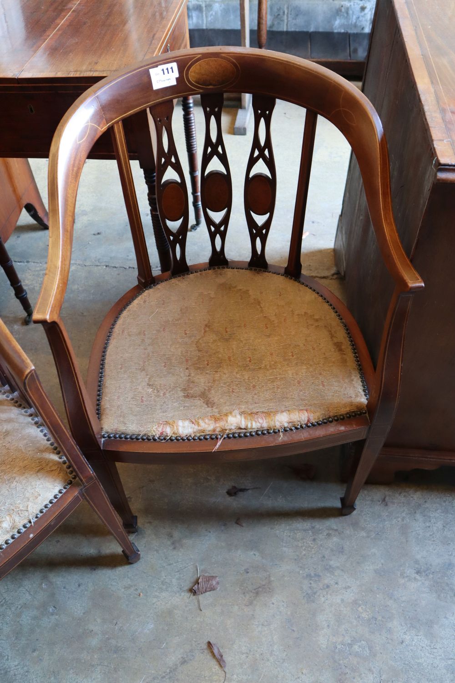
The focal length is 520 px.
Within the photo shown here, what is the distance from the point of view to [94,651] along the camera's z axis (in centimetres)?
116

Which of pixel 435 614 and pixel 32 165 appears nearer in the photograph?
pixel 435 614

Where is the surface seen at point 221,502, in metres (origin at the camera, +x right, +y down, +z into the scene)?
(-0.02, 0.43, 1.40)

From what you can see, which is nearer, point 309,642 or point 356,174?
point 309,642

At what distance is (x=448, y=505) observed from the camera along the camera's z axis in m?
1.37

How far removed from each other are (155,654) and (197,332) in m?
0.72

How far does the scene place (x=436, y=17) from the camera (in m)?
1.26

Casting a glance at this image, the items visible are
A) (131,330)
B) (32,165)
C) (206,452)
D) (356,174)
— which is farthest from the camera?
(32,165)

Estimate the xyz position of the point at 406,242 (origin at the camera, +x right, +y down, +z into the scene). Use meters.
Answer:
(0.34, -0.19, 0.99)

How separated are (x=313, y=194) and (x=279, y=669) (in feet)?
6.04

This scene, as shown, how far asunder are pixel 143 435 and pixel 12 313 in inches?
44.5

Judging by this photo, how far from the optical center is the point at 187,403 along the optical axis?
103 cm

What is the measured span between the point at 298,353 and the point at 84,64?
2.83ft

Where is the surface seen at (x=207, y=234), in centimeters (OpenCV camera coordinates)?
(-8, -44, 217)

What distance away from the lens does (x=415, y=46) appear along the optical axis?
1129 millimetres

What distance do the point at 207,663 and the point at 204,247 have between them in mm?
1456

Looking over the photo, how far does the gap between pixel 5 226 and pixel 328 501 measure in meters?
1.37

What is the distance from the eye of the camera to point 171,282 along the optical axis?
4.24 feet

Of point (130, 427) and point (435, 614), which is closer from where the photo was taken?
point (130, 427)

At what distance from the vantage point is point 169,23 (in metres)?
1.43

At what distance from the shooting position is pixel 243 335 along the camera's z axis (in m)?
1.15

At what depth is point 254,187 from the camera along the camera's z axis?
1.22 m

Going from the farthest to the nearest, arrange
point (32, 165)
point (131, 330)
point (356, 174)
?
point (32, 165), point (356, 174), point (131, 330)
